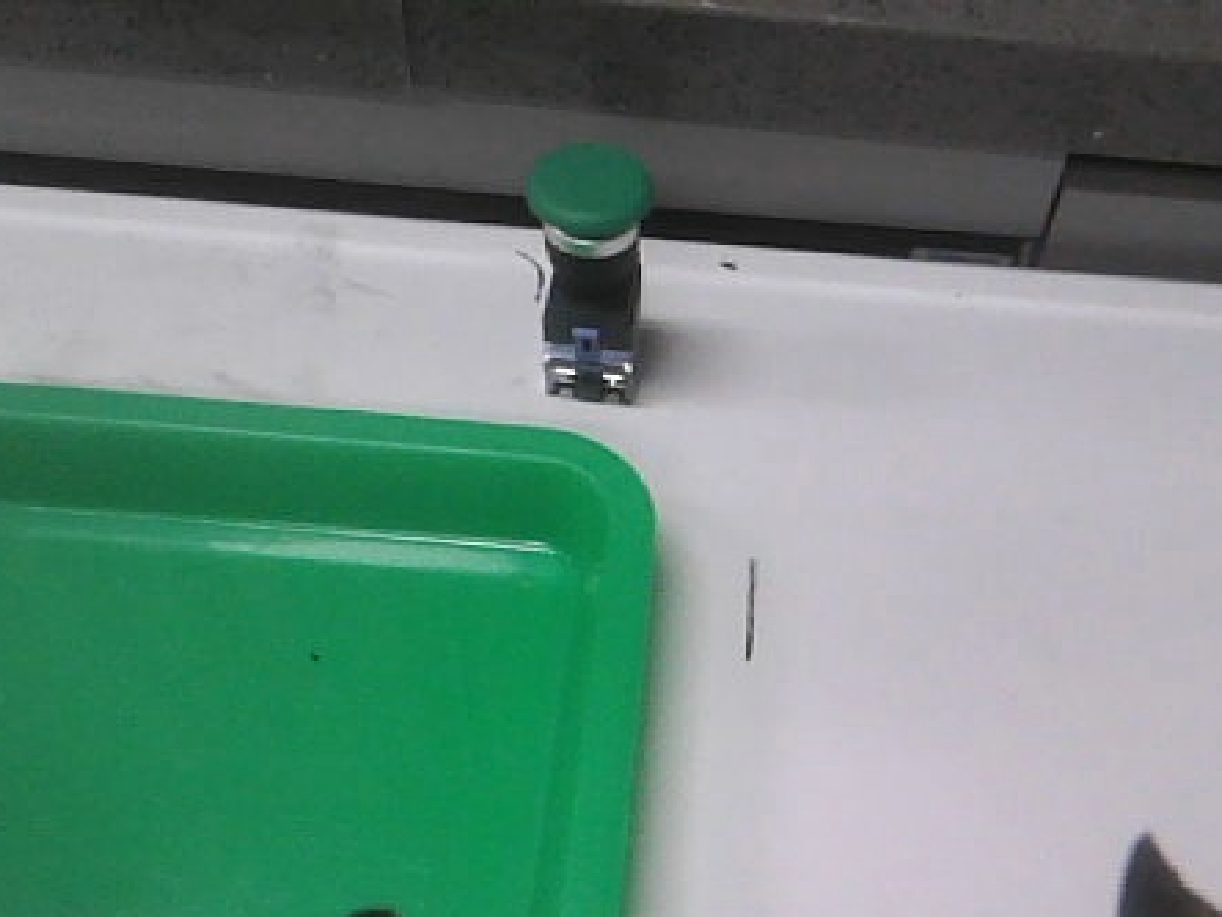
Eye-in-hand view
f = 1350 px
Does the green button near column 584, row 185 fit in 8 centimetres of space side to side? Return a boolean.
true
